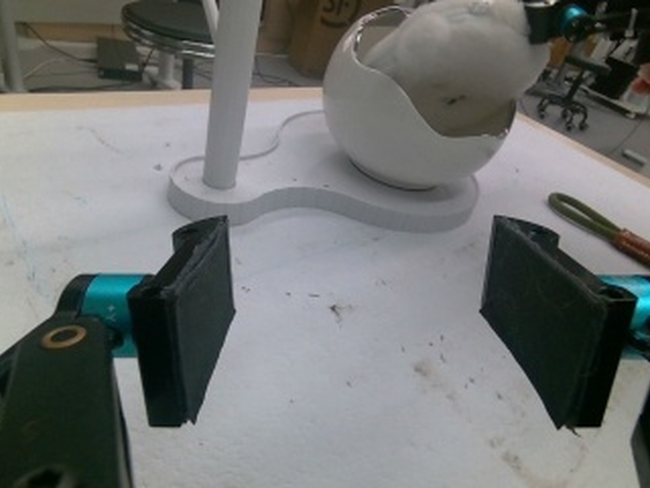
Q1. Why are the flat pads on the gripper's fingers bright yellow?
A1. They aren't yellow; they're black.

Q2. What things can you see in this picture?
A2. Gripper fingers, white bowl, fluffy white item, stand, green strap, stool

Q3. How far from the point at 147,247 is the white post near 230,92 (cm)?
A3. The vector from the white post near 230,92 to the point at 147,247 has a length of 9.3 cm.

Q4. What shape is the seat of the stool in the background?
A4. Round

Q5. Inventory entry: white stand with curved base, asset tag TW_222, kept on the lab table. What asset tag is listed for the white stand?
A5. TW_222

